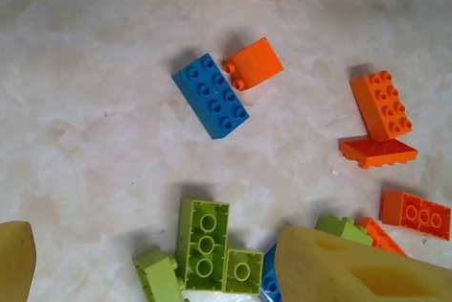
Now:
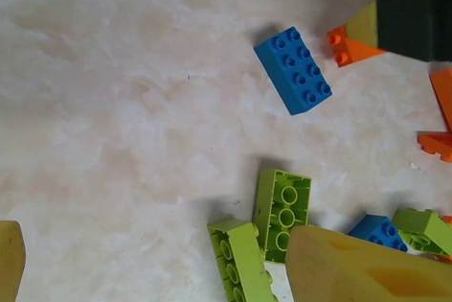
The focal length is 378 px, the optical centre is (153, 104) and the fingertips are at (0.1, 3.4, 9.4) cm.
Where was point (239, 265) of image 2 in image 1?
[158, 298]
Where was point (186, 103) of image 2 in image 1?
[104, 141]
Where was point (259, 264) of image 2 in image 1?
[177, 295]
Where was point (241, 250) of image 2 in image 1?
[160, 284]
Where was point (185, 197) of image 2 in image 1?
[108, 234]
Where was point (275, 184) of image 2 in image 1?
[193, 214]
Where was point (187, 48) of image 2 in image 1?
[102, 85]
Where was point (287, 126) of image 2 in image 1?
[209, 150]
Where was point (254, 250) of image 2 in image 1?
[172, 282]
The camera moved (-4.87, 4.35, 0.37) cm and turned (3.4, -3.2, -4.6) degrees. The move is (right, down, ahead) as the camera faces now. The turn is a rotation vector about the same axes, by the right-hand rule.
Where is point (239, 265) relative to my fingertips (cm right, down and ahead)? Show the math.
Match in image 1: (158, 298)
Lens distortion: small
Without the rotation = (158, 298) rotated by (-3.4, 3.2, 4.6) degrees = (163, 328)
Shift in x = 163 − 239 = -76 px
Pixels from centre = 163 − 153 = 10 px
Depth = (focal length × move right − pixels from centre × move ahead) ÷ shift = (378 × (-4.87) − 10 × 0.37) ÷ (-76) = (-1840.86 − 3.7) ÷ (-76) = -1844.56 ÷ (-76) = 24.3 cm
Right of the camera = (x − centre x) × depth ÷ focal length = (239 − 153) × 24.3 ÷ 378 = 5.5 cm
Down from the camera = (y − centre y) × depth ÷ focal length = (265 − 104) × 24.3 ÷ 378 = 10.3 cm
From the fingertips = (right, down, depth) − fingertips = (5.5, 10.3, 24.3) − (0.1, 3.4, 9.4) = (5.4, 6.9, 14.9) cm
Would the fingertips close on that exact spot? no
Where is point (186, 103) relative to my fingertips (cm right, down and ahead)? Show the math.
Match in image 1: (104, 141)
Lens distortion: small
Without the rotation = (104, 141) rotated by (-3.4, 3.2, 4.6) degrees = (121, 160)
Shift in x = 121 − 186 = -65 px
Pixels from centre = 121 − 153 = -32 px
Depth = (focal length × move right − pixels from centre × move ahead) ÷ shift = (378 × (-4.87) − (-32) × 0.37) ÷ (-65) = (-1840.86 − (-11.84)) ÷ (-65) = -1829.02 ÷ (-65) = 28.1 cm
Right of the camera = (x − centre x) × depth ÷ focal length = (186 − 153) × 28.1 ÷ 378 = 2.5 cm
Down from the camera = (y − centre y) × depth ÷ focal length = (103 − 104) × 28.1 ÷ 378 = -0.1 cm
From the fingertips = (right, down, depth) − fingertips = (2.5, -0.1, 28.1) − (0.1, 3.4, 9.4) = (2.4, -3.5, 18.7) cm
Would the fingertips close on that exact spot? no
